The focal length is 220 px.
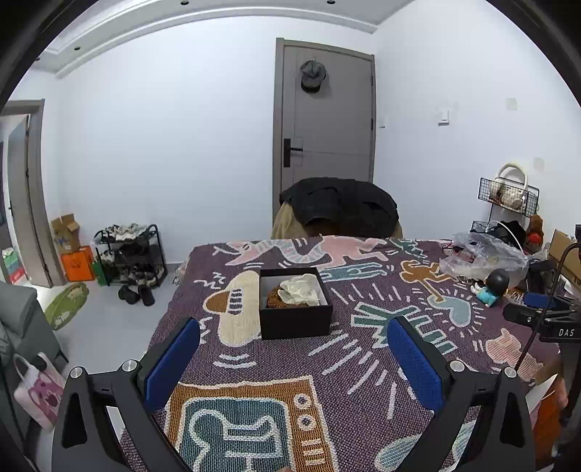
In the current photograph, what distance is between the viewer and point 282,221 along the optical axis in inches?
32.81

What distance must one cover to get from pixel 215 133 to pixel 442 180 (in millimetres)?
1612

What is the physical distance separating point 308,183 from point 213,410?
82.6 cm

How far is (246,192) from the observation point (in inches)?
68.18

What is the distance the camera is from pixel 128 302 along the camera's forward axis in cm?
141.0

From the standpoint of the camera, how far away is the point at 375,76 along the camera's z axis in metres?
1.430

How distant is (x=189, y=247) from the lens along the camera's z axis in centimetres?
182.7

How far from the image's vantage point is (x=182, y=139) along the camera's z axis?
1446mm

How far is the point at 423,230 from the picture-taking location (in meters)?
1.261

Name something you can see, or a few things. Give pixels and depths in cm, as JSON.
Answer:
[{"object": "patterned purple tablecloth", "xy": [363, 358], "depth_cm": 28.0}, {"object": "black open box", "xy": [295, 320], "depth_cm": 30.5}, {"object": "dark jacket", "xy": [342, 207], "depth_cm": 84.9}, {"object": "shoe rack", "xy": [126, 254], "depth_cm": 151.4}]

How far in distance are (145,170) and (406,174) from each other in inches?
80.02

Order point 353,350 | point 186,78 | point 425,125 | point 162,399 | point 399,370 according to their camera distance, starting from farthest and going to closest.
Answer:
point 186,78, point 425,125, point 353,350, point 399,370, point 162,399

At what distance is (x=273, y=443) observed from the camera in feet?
0.552

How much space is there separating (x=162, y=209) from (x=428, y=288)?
1899 millimetres

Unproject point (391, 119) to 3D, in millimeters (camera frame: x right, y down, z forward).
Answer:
(776, -1038, 1395)

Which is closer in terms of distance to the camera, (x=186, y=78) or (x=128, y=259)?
(x=186, y=78)

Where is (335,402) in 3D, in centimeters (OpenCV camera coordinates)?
(5.0, 17.7, 21.7)

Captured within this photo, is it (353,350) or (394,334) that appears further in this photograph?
(353,350)
